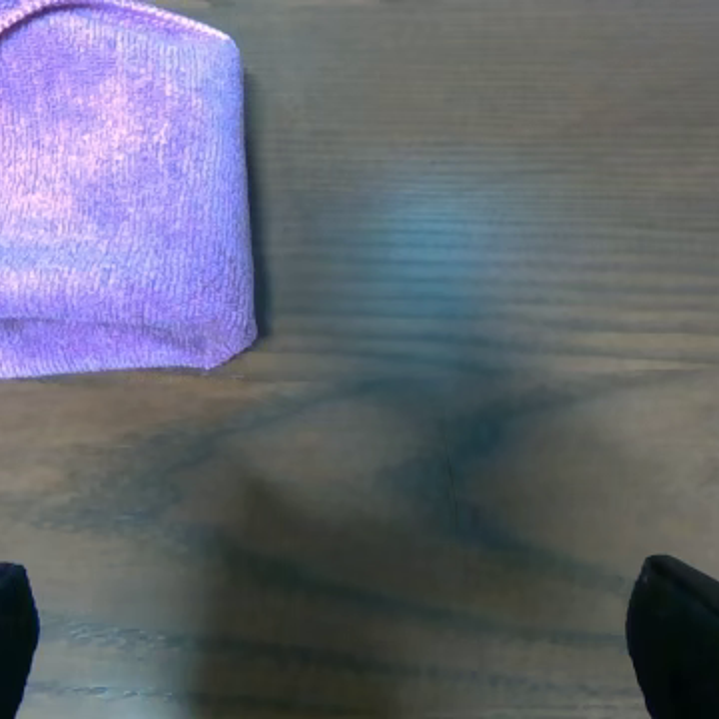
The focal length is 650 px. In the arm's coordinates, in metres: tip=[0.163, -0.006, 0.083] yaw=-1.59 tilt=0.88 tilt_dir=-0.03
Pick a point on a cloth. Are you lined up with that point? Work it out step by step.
Cloth: at (6, 240)
Where the gripper would land if it went straight down: (314, 619)
Error right in the picture ≈ -0.097 m
Error up in the picture ≈ 0.108 m
Picture right, in the arm's axes = (cos(yaw), sin(yaw)) = (cos(-1.59), sin(-1.59)) = (-0.019, -1.000)
Picture up, in the arm's axes = (-sin(yaw), cos(yaw)) = (1.000, -0.019)
Move = error right * picture right + error up * picture up = -0.097 * (-0.019, -1.000) + 0.108 * (1.000, -0.019) = (0.110, 0.095) m
Target = tip + move = (0.163, -0.006) + (0.110, 0.095) = (0.273, 0.089) m
Length of the move = sqrt(0.110^2 + 0.095^2) = 0.145 m
Lined up (within 0.02 m)? 0.145 >= 0.02, so no
